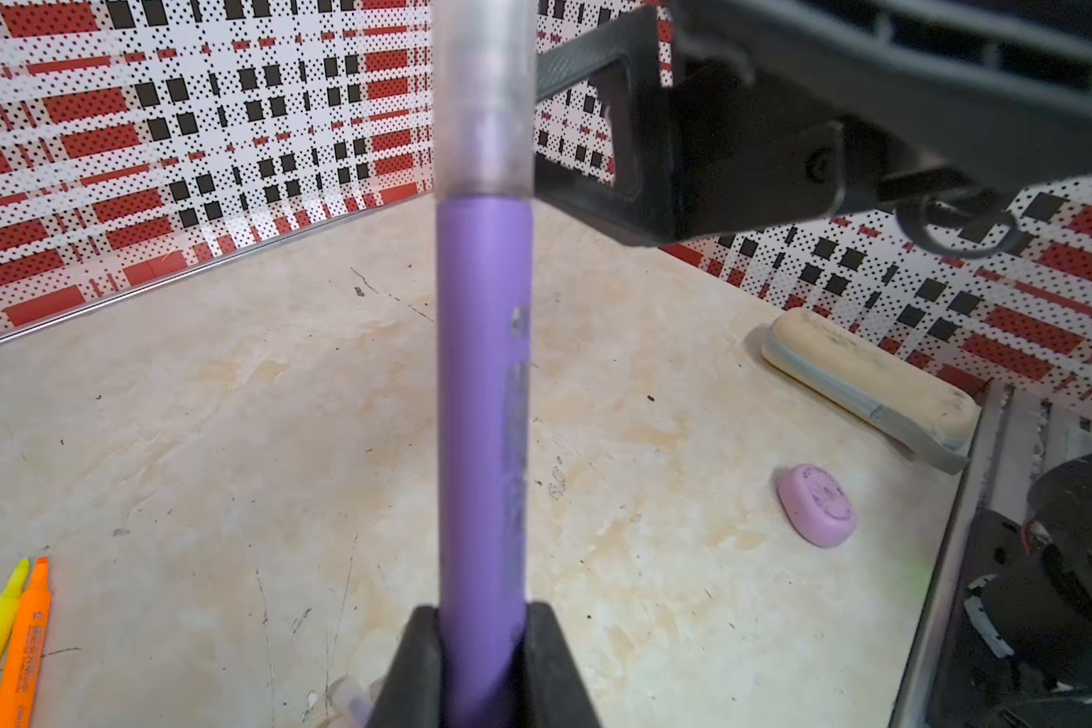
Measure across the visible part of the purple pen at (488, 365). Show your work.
Actual size ≈ 1.2 cm
Edge pixels: (439, 365), (529, 366)
Apparent size = √((529 − 439)² + (366 − 365)²) = 90 px
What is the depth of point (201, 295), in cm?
53.8
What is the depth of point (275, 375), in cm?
45.6
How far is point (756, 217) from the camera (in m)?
0.132
